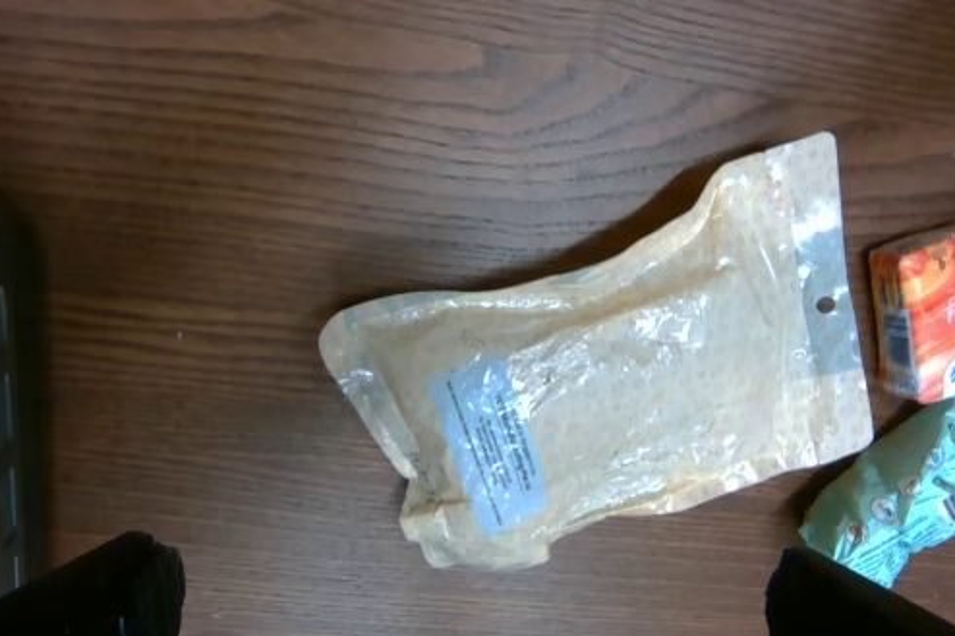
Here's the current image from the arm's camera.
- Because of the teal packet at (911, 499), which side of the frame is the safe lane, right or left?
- Left.
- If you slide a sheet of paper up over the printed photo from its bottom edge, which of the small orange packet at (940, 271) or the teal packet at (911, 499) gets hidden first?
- The teal packet.
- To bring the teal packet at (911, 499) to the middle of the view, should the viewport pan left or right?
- Right.
